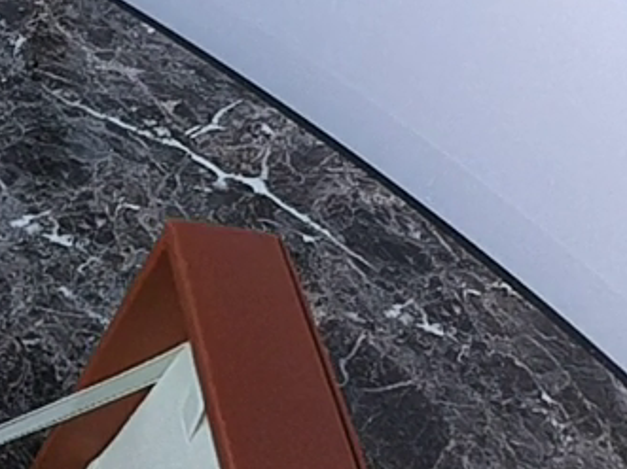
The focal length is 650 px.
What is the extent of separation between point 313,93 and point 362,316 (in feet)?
0.734

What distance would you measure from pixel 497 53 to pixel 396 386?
241mm

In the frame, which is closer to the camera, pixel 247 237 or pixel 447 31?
pixel 247 237

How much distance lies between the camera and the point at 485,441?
383 millimetres

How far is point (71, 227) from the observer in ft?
1.296

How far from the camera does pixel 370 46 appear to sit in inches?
19.68

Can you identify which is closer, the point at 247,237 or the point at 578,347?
the point at 247,237

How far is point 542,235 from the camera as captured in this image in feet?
1.597

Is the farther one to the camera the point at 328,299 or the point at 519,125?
the point at 519,125

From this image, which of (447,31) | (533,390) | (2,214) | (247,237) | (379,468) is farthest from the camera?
(447,31)

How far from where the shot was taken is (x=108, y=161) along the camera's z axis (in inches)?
17.53

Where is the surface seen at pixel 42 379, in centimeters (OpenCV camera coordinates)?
(-14.5, 7.8, 32.1)

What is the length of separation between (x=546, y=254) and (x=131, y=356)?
40.6cm

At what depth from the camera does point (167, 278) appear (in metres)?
0.136

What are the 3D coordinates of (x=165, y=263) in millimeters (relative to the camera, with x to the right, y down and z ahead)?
(-31, 6, 133)

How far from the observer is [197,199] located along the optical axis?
44.5cm

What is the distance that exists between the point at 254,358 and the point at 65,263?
29.7 cm

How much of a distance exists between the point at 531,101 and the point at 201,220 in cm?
24.8

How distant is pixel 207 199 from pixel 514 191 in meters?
0.232

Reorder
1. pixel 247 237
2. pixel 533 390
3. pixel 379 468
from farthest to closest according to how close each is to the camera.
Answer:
pixel 533 390, pixel 379 468, pixel 247 237

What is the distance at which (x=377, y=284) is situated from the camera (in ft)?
1.448

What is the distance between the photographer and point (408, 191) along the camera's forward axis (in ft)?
1.789

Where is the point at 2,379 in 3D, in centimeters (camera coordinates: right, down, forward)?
(-16.6, 7.7, 31.3)
